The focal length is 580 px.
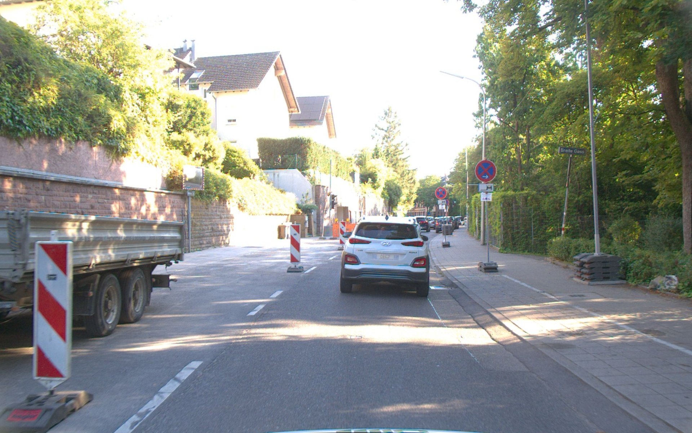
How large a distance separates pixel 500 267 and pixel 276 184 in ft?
106

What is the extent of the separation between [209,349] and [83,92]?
13.5m

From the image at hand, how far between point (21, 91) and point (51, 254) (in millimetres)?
12207

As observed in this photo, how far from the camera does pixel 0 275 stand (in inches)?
202

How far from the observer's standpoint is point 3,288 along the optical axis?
526cm

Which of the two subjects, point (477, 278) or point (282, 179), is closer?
point (477, 278)

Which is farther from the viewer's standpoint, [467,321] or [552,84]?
[552,84]

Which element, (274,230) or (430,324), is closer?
(430,324)

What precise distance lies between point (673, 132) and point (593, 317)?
24.8ft

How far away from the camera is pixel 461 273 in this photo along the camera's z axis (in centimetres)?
1560

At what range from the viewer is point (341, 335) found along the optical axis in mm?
7599

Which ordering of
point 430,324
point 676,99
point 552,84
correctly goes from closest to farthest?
point 430,324 < point 676,99 < point 552,84

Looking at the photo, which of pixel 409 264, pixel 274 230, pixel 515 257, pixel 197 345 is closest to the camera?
pixel 197 345

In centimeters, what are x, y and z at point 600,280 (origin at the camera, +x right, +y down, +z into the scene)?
(527, 135, 1229)

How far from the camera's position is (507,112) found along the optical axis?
90.6ft

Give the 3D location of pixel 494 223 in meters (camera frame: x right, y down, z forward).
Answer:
(6.93, 0.49, 28.27)

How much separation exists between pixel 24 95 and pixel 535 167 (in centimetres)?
2713

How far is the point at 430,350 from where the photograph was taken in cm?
685

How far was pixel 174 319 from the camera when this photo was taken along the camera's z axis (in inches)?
346

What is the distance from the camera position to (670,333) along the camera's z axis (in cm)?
729

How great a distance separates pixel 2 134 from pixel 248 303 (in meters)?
7.95

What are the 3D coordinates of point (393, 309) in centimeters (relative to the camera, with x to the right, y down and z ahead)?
(72, 158, 1008)

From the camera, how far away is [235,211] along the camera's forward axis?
30346 mm
